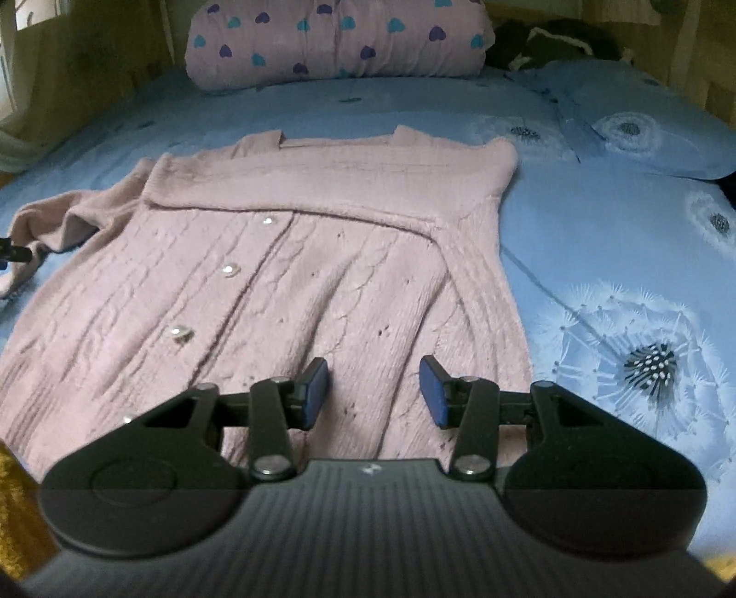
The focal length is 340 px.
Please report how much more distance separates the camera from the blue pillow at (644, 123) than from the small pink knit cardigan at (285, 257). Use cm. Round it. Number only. 11
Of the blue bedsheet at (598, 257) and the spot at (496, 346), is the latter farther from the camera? No
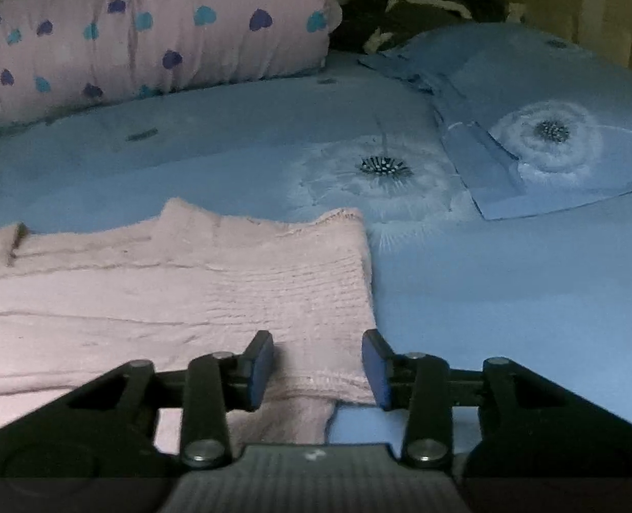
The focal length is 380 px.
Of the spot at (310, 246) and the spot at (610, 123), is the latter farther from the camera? Yes
